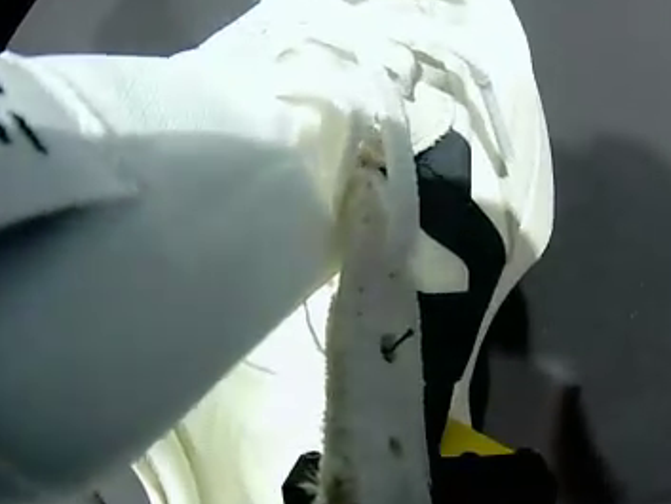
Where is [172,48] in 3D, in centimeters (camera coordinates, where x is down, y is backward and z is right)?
(-17.7, -30.5, -15.3)

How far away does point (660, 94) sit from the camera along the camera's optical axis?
0.565 feet

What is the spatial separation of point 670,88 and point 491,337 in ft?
0.638

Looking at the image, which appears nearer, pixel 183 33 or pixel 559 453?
pixel 559 453

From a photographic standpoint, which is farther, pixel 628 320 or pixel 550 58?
pixel 550 58

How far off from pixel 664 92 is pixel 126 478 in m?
0.523

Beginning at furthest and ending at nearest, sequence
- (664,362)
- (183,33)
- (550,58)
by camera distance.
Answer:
(183,33) → (550,58) → (664,362)

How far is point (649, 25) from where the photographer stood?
0.174 m

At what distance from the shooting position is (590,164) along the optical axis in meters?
0.189

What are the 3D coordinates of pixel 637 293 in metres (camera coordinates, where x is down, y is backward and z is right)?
(0.022, -0.175, 0.163)

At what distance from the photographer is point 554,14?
0.199 meters

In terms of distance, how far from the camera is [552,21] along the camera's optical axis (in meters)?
0.199

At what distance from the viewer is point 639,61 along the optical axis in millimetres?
177

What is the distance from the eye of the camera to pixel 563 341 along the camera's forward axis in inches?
7.43

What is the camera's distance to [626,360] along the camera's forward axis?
0.174m

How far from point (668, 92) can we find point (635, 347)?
0.160 m

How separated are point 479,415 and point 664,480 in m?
0.135

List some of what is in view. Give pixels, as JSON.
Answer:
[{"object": "white shoe", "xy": [90, 194]}]
